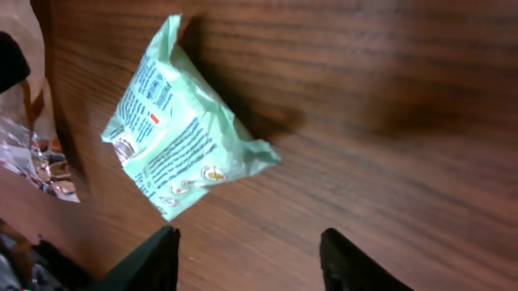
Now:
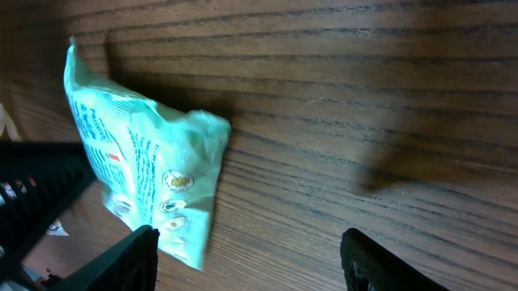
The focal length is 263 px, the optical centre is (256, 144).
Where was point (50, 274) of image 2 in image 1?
[41, 240]
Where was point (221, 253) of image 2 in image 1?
[233, 236]
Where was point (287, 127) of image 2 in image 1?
[328, 128]
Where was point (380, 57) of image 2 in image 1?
[425, 82]
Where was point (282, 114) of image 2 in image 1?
[326, 116]
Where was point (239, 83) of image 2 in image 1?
[292, 84]
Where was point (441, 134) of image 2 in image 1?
[464, 154]
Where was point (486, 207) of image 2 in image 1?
[490, 220]
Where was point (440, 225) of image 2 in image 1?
[447, 232]
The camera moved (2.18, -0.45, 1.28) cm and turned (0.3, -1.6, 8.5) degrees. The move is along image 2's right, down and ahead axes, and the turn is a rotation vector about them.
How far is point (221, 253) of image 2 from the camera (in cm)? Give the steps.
In image 1: (233, 236)
Lens distortion: small
Corrected for the turn = (233, 236) rotated by (-0.3, 1.6, -8.5) degrees = (254, 239)
Parallax in x = 254 - 221 = 33 px
Pixels from centre = 254 - 256 = -2 px
Depth = (focal length * move right - pixels from centre * move ahead) / parallax = (263 * 2.18 - (-2) * 1.28) / 33 = (573.34 - (-2.56)) / 33 = 575.9 / 33 = 17.5 cm
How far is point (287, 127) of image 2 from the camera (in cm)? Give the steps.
In image 1: (328, 128)
Lens distortion: small
Corrected for the turn = (328, 128) rotated by (-0.3, 1.6, -8.5) degrees = (333, 118)
Parallax in x = 333 - 287 = 46 px
Pixels from centre = 333 - 256 = 77 px
Depth = (focal length * move right - pixels from centre * move ahead) / parallax = (263 * 2.18 - 77 * 1.28) / 46 = (573.34 - 98.56) / 46 = 474.78 / 46 = 10.3 cm
